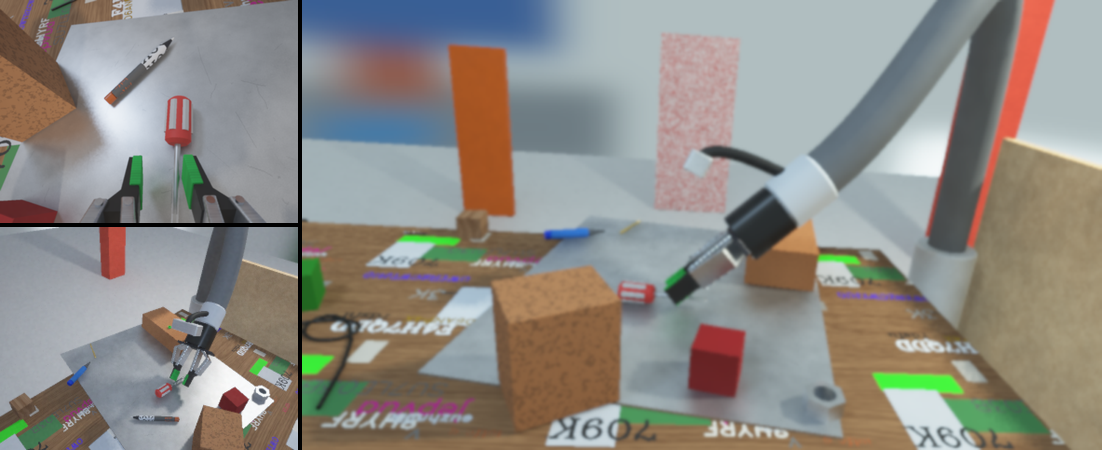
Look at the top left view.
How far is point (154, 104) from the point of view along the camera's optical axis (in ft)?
0.584

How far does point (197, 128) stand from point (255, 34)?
0.403 ft

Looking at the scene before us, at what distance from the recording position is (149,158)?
15.7 cm

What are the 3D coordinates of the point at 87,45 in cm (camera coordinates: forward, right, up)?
(24.0, -8.5, 9.2)

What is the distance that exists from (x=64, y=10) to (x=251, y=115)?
0.326m

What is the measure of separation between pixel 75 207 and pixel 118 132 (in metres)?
0.076

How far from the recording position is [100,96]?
0.198m

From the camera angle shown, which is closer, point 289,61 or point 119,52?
point 289,61

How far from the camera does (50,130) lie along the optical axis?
0.195 metres

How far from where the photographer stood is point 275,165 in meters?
0.132

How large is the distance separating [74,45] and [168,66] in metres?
0.147

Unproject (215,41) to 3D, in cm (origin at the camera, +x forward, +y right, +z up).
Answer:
(19.3, 7.4, 7.9)

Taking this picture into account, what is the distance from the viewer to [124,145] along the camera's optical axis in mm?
167

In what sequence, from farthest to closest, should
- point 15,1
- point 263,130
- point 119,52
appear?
point 15,1, point 119,52, point 263,130

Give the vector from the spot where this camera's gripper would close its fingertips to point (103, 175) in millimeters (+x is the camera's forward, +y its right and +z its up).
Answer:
(30, -52, -17)

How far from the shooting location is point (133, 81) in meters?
0.191

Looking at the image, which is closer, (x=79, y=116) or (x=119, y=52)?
(x=79, y=116)

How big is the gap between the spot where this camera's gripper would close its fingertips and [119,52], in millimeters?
156

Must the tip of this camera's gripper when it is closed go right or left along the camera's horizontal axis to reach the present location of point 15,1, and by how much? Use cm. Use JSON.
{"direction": "left", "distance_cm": 28.4}

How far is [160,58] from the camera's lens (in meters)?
0.201

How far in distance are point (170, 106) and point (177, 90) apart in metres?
0.036

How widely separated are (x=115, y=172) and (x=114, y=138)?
0.106ft

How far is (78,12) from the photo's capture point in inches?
11.13

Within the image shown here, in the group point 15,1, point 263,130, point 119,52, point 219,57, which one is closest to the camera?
point 263,130

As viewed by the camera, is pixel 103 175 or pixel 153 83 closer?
pixel 103 175

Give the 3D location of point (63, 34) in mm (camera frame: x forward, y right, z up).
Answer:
(267, -132, 120)
